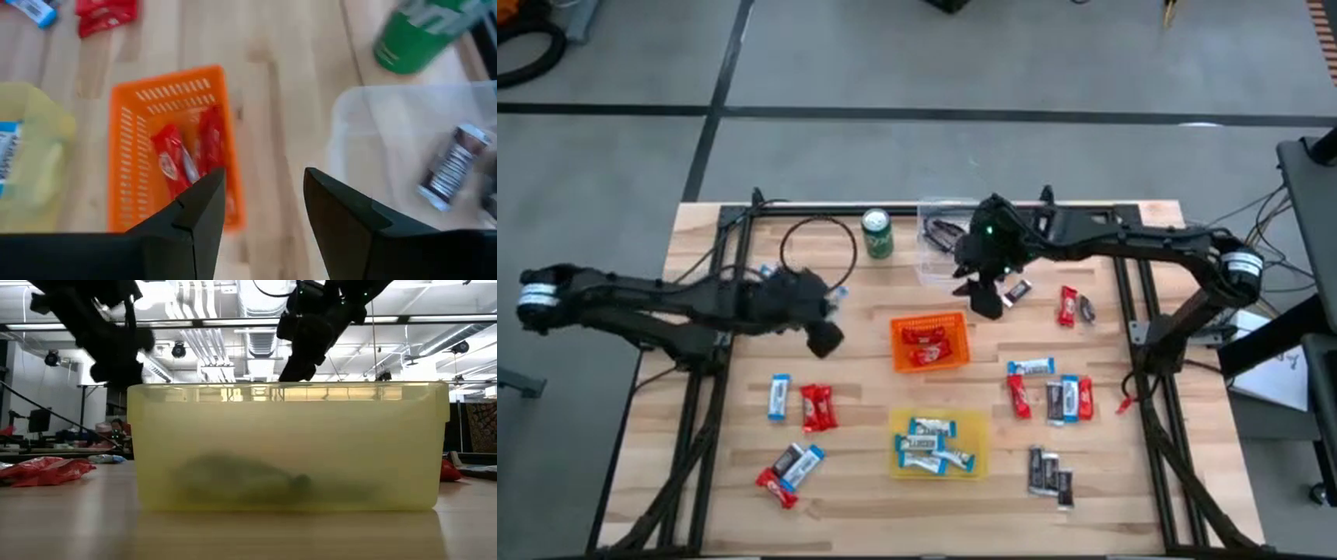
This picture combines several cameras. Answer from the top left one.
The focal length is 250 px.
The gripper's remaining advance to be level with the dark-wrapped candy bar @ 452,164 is 0.114 metres.
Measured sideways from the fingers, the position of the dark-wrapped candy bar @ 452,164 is 0.180 metres to the right.
